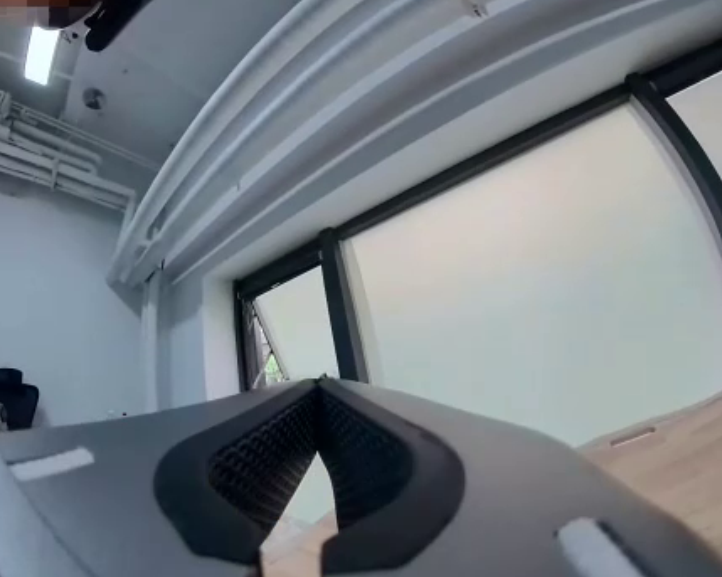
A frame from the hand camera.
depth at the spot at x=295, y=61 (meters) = 0.66
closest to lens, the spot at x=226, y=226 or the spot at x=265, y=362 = spot at x=226, y=226
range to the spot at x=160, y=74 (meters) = 1.18
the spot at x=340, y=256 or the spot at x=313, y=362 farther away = spot at x=313, y=362
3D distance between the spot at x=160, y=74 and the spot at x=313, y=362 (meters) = 2.47
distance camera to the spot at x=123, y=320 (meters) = 1.74
